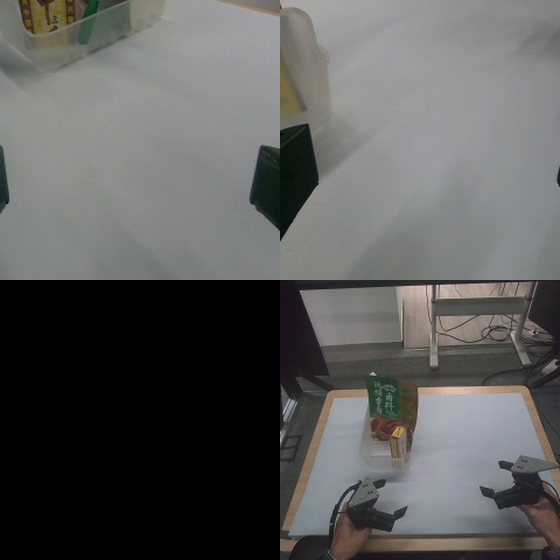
ok so the point at column 63, row 169 and the bin @ column 93, row 29, which one is further away from the camera in this shot
Answer in JSON.
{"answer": "bin @ column 93, row 29"}
camera to the point at column 252, row 13 distance pls
In inches, please. Answer in JSON.
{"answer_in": 16}
Depth estimate for the point at column 103, row 122, please. In inches, please. Answer in JSON.
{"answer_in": 10}
